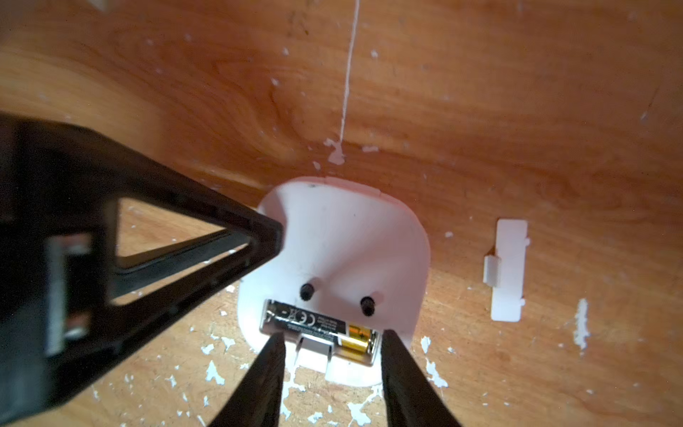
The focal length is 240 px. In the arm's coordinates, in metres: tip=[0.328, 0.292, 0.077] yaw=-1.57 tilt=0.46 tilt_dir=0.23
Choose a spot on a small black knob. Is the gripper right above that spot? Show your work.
Small black knob: at (366, 303)
Spot straight below the gripper: (340, 319)
Offset right in the image ≈ 0.013 m
Offset up in the image ≈ 0.008 m
Image right, in the arm's axes = (cos(yaw), sin(yaw)) = (cos(-1.57), sin(-1.57)) = (0.001, -1.000)
Image up, in the arm's axes = (-sin(yaw), cos(yaw)) = (1.000, 0.001)
Move = offset right × image right + offset up × image up = 0.013 × (0.001, -1.000) + 0.008 × (1.000, 0.001) = (0.008, -0.013) m
Goal = tip + move = (0.328, 0.292) + (0.008, -0.013) = (0.336, 0.279) m
Distance to move = √(0.008² + (-0.013)²) = 0.015 m
Lined up (within 0.02 m)? 0.015 < 0.02, so yes
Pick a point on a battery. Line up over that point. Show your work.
Battery: at (352, 340)
Spot straight below the gripper: (340, 319)
Offset right in the image ≈ 0.006 m
Offset up in the image ≈ -0.010 m
Image right, in the arm's axes = (cos(yaw), sin(yaw)) = (cos(-1.57), sin(-1.57)) = (0.001, -1.000)
Image up, in the arm's axes = (-sin(yaw), cos(yaw)) = (1.000, 0.001)
Move = offset right × image right + offset up × image up = 0.006 × (0.001, -1.000) + (-0.010) × (1.000, 0.001) = (-0.010, -0.006) m
Goal = tip + move = (0.328, 0.292) + (-0.010, -0.006) = (0.318, 0.286) m
Distance to move = √((-0.010)² + (-0.006)²) = 0.012 m
Lined up already (within 0.02 m)? 0.012 < 0.02, so yes
